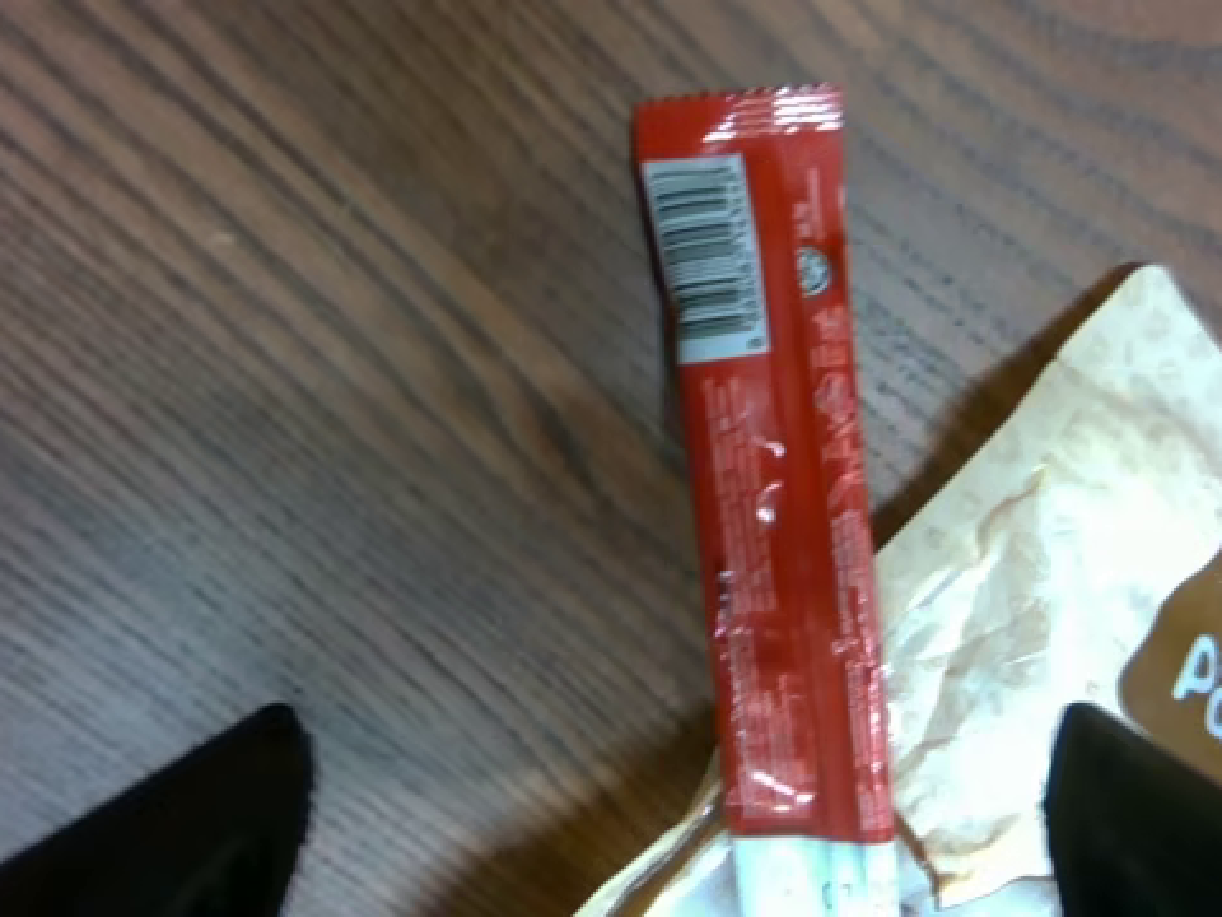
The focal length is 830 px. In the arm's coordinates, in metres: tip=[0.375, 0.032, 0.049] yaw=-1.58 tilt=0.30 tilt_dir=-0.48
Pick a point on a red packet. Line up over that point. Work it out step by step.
Red packet: at (742, 166)
Spot straight below the gripper: (618, 586)
Offset right in the image ~ 0.018 m
Offset up in the image ~ 0.072 m
Image right, in the arm's axes = (cos(yaw), sin(yaw)) = (cos(-1.58), sin(-1.58)) = (-0.009, -1.000)
Image up, in the arm's axes = (-sin(yaw), cos(yaw)) = (1.000, -0.009)
Move = offset right * image right + offset up * image up = 0.018 * (-0.009, -1.000) + 0.072 * (1.000, -0.009) = (0.072, -0.019) m
New position = tip + move = (0.375, 0.032) + (0.072, -0.019) = (0.447, 0.013) m
Distance to move = sqrt(0.072**2 + (-0.019)**2) = 0.074 m
Lined up to begin with (within 0.02 m)? 0.074 >= 0.02, so no
